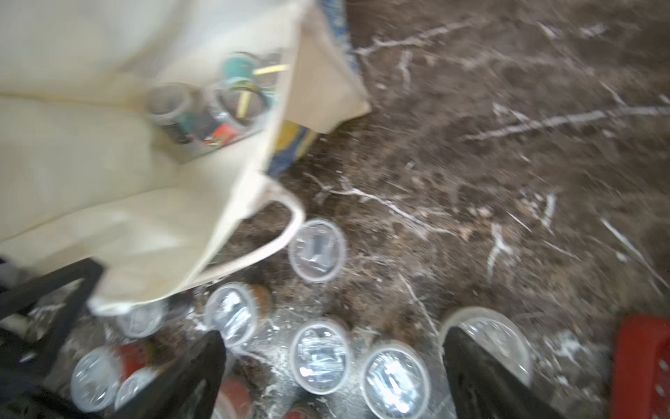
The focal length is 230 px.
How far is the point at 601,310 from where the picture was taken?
0.260 metres

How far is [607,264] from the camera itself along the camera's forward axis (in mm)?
266

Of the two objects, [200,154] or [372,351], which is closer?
[372,351]

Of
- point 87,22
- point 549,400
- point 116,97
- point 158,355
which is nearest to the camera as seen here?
point 87,22

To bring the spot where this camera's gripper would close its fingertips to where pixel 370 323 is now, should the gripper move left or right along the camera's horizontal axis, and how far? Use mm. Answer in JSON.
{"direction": "right", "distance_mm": 48}

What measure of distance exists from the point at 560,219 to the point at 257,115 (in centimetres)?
41.4

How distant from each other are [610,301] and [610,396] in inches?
3.57

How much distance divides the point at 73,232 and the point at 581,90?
22.68 inches

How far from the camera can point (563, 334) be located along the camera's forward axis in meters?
0.264

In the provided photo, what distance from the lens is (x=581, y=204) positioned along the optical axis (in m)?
0.281

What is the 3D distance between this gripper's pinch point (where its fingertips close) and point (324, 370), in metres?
0.195

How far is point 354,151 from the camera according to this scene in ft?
1.159

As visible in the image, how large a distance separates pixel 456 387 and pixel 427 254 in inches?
9.29

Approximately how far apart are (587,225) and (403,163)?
0.223 m

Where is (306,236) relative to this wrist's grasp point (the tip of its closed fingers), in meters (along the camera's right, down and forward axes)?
(-0.033, -0.018, 0.188)

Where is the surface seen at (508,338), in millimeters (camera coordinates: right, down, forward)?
(167, 117, 223)

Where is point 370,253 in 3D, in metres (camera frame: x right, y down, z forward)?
(0.051, 0.058, 0.323)

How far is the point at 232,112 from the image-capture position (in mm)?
343

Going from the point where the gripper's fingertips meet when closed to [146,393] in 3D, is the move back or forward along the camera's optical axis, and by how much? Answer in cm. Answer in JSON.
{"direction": "back", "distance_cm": 3.3}

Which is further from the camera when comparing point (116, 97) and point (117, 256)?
point (116, 97)

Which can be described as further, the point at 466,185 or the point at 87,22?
the point at 466,185

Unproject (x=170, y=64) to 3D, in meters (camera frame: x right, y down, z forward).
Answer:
(-0.229, -0.188, 0.328)

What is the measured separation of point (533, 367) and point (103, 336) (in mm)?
627

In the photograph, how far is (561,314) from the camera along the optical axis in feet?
0.877

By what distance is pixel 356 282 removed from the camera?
321mm

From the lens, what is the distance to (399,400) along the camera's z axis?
234 mm

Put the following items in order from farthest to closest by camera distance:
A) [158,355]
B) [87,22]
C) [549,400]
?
[158,355] > [549,400] > [87,22]
